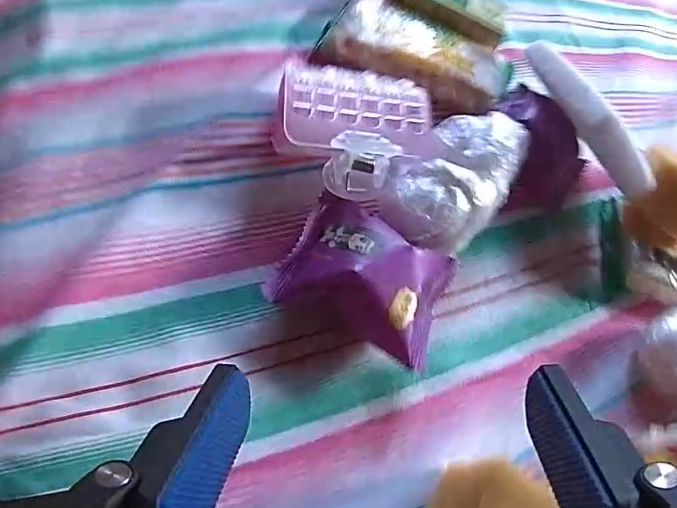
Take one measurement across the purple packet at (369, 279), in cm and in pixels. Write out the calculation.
True size ≈ 5.6 cm
Opposite edges: (296, 243), (431, 310)
Apparent size = sqrt((431 - 296)^2 + (310 - 243)^2) = 151 px
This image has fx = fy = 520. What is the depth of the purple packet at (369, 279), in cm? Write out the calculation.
Depth = focal length * true size / apparent size = 520 * 5.6 / 151 = 19.3 cm
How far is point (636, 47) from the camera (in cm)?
39.1
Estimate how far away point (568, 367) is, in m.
0.225
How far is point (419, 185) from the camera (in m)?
0.211
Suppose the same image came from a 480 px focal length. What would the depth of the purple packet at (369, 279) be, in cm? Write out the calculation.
Depth = focal length * true size / apparent size = 480 * 5.6 / 151 = 17.8 cm
